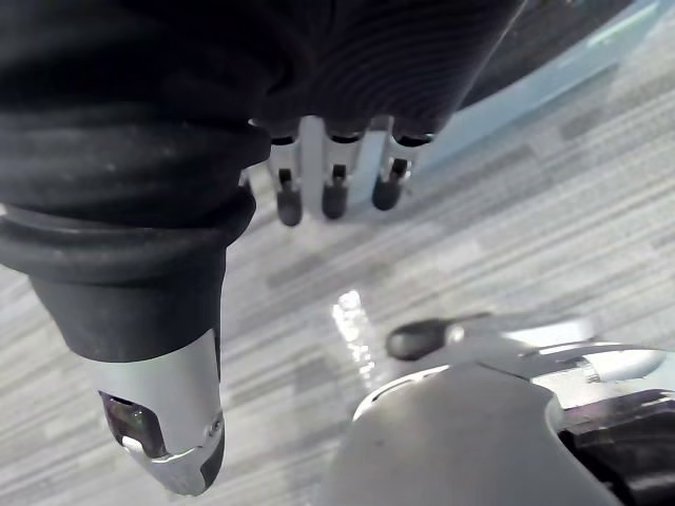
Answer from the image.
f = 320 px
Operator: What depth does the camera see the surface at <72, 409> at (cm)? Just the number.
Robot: 66.5
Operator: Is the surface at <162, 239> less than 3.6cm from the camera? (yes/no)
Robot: No.
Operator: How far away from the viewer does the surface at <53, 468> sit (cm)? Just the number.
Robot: 67.1
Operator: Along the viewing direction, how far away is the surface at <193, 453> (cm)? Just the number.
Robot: 8.6
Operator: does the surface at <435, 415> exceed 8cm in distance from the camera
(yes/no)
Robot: Yes.
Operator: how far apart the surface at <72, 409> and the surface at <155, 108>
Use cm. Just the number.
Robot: 87.9
